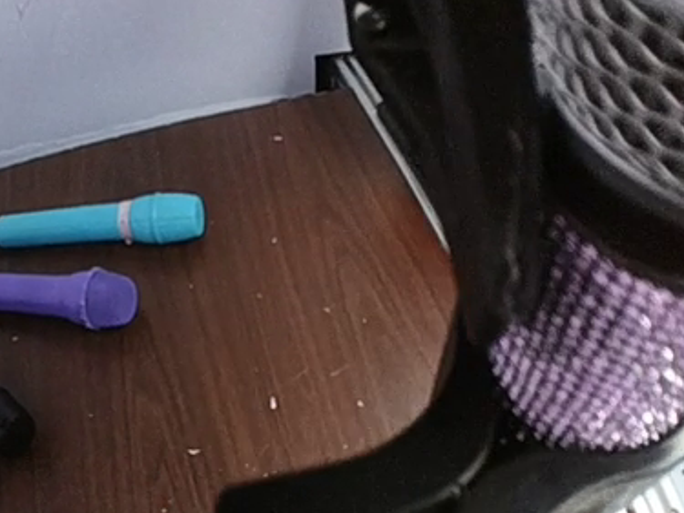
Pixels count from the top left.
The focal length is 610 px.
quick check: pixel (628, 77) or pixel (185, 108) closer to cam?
Pixel (628, 77).
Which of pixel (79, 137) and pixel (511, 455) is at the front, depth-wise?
Pixel (511, 455).
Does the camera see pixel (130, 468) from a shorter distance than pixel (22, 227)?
Yes.
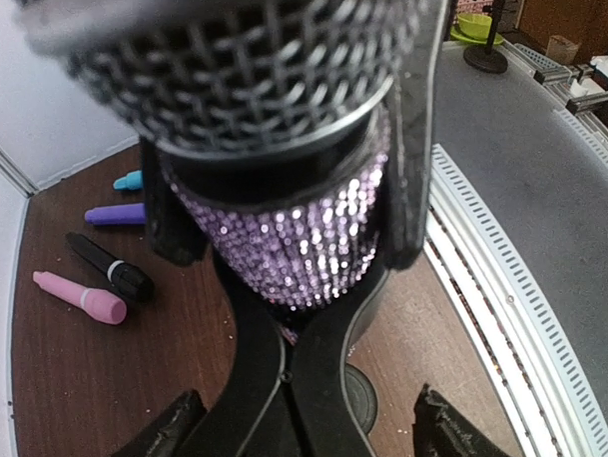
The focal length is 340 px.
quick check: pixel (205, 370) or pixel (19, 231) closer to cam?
Pixel (205, 370).
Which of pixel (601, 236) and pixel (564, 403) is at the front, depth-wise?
Pixel (564, 403).
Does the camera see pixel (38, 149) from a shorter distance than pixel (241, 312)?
No.
